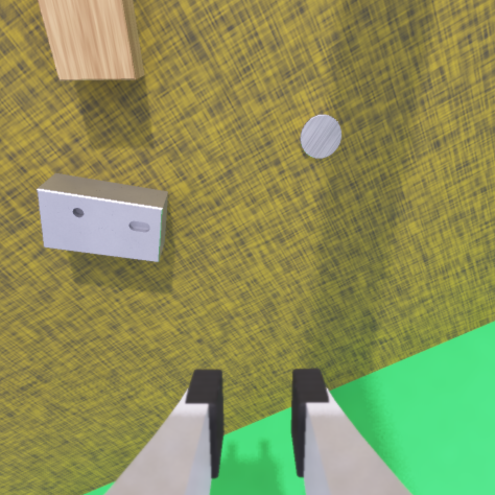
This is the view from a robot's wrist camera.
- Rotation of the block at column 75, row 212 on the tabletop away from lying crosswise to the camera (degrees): 10
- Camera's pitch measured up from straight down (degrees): 28
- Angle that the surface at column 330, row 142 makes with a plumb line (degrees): 90
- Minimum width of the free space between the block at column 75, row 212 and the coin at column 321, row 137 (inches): 3
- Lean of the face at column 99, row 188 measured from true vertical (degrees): 0
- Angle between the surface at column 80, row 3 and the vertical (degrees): 90
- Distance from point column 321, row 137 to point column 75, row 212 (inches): 6
